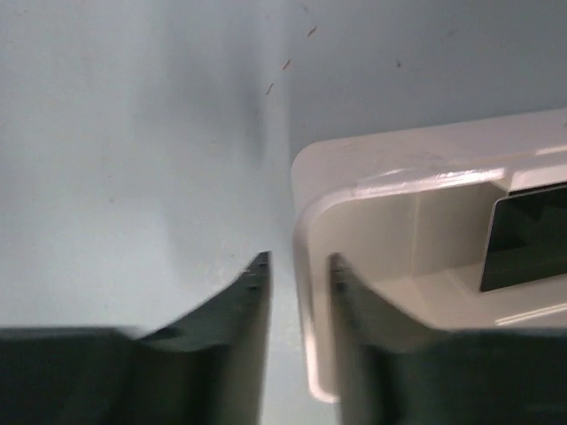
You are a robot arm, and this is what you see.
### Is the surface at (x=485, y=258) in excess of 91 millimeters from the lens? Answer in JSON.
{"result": true}

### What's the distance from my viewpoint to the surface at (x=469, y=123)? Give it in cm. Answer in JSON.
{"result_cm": 17.1}

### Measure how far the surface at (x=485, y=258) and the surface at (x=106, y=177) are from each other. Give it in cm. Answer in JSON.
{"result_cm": 17.2}

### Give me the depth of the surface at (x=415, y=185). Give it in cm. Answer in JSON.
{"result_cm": 11.4}

